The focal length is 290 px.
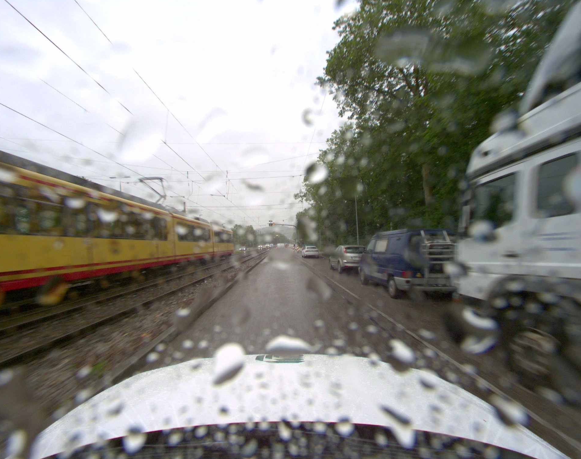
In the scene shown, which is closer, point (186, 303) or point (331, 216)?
point (186, 303)

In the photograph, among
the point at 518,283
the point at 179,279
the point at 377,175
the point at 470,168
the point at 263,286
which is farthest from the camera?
the point at 377,175

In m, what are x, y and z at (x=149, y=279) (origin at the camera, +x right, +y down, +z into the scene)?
(-7.02, 2.44, 14.13)

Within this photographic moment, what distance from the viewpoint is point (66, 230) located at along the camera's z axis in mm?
8797

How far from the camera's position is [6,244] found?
617 cm

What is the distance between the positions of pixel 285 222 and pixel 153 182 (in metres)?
42.0

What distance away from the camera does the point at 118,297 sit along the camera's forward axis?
333 inches

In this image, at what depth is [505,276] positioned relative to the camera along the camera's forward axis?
11.4ft

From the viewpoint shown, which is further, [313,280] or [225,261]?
[225,261]

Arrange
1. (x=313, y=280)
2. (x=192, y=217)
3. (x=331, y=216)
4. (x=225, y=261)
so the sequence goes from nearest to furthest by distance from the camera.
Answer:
1. (x=313, y=280)
2. (x=192, y=217)
3. (x=225, y=261)
4. (x=331, y=216)

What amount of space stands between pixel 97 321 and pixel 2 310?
3035 millimetres

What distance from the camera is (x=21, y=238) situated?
654 cm

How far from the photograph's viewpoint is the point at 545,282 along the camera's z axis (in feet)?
9.79

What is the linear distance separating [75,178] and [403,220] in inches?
779

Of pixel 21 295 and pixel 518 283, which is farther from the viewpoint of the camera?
pixel 21 295

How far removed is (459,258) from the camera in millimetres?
4350

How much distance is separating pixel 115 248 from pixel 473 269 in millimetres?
10959

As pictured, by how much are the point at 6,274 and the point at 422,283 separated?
984cm

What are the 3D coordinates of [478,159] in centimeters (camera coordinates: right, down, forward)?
(252, -92, 415)

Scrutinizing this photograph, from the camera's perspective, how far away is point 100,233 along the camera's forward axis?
416 inches

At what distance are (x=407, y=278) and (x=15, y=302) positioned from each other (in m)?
9.41

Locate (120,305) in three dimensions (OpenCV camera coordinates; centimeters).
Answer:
(-466, 205, 770)

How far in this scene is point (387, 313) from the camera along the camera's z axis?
774cm
